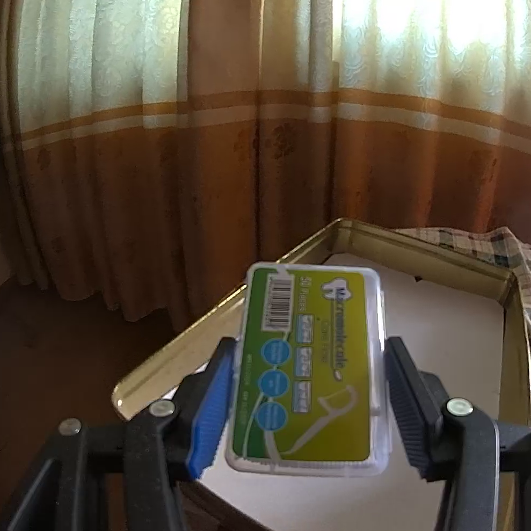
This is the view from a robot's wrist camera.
Query: If the camera wanted to lean toward the gold tin tray at column 163, row 370, which way would it lean, right or left? Return JSON.
Result: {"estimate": "left"}
Query: Where would you grab the gold tin tray at column 163, row 370, its left or right side, to pull it in toward the middle of the image? Return JSON.
Result: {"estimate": "right"}
